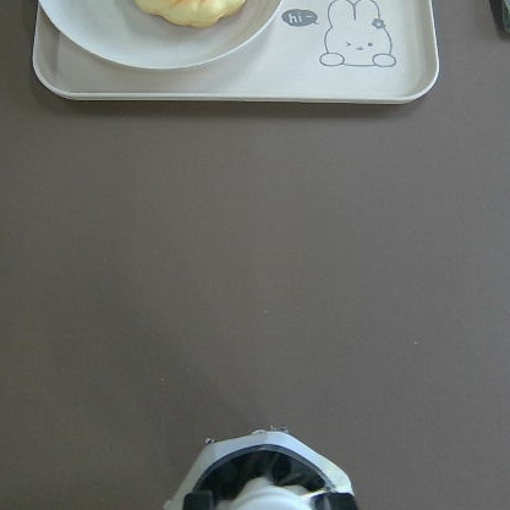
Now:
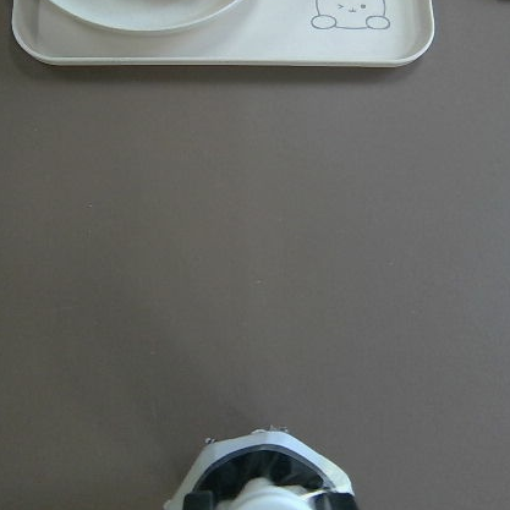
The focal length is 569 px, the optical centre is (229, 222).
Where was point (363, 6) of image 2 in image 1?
[370, 44]
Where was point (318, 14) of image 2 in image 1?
[327, 51]
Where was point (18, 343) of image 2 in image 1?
[34, 369]
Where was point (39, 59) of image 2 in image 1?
[57, 93]
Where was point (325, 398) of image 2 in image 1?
[330, 427]
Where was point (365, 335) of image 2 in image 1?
[369, 366]
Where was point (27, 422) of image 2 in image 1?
[42, 447]
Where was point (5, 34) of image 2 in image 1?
[25, 69]
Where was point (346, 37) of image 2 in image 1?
[353, 74]
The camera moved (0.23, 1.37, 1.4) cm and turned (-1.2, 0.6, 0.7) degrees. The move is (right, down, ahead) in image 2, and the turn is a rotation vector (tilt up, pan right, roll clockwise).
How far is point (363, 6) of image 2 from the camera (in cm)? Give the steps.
Same point in image 1: (370, 44)
Lens distortion: small
Corrected for the turn = (370, 44) rotated by (1.2, -0.6, -0.7) degrees = (362, 30)
Parallax in y = 30 - 6 = 24 px
Pixels from centre = 30 - 222 = -192 px
Depth = (focal length * move down - pixels from centre * move ahead) / parallax = (569 * 1.37 - (-192) * 1.4) / 24 = (779.53 - (-268.8)) / 24 = 1048.33 / 24 = 43.7 cm
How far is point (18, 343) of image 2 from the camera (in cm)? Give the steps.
Same point in image 1: (34, 369)
Lens distortion: small
Corrected for the turn = (34, 369) rotated by (1.2, -0.6, -0.7) degrees = (30, 359)
Parallax in y = 359 - 343 = 16 px
Pixels from centre = 359 - 222 = 137 px
Depth = (focal length * move down - pixels from centre * move ahead) / parallax = (569 * 1.37 - 137 * 1.4) / 16 = (779.53 - 191.8) / 16 = 587.73 / 16 = 36.7 cm
